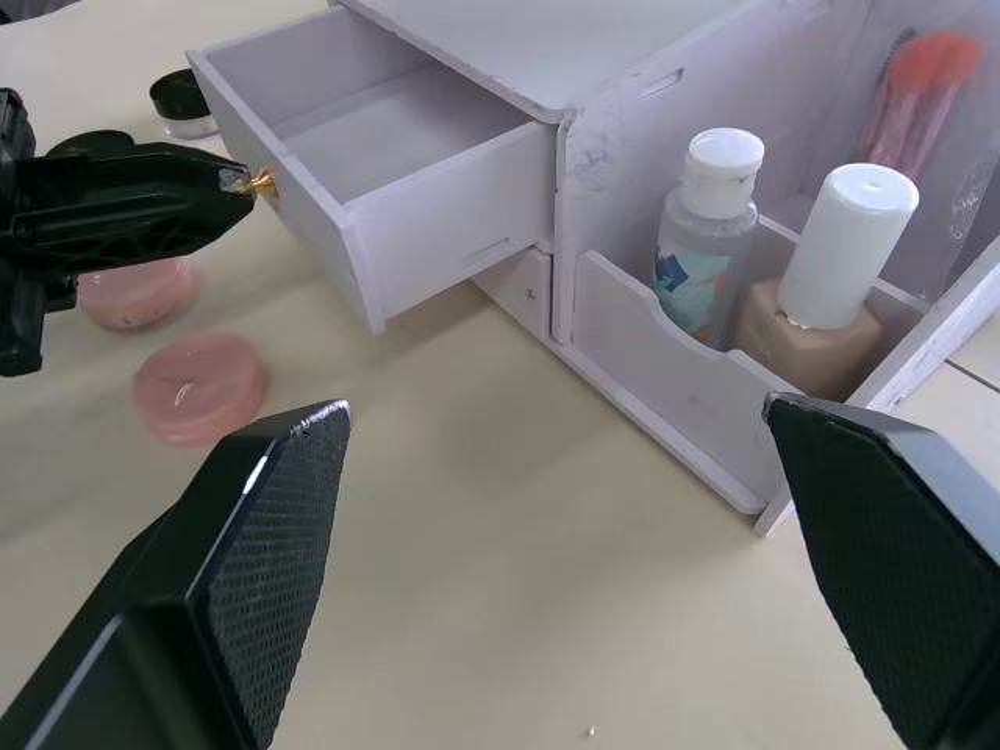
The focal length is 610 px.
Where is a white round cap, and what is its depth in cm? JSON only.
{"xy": [724, 160], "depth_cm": 19.0}
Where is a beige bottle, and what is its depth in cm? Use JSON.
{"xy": [807, 327], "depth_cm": 19.3}
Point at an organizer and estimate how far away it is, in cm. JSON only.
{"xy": [553, 136], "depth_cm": 20.7}
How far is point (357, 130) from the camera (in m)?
0.284
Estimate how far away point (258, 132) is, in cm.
21.9
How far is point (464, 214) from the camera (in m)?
0.212
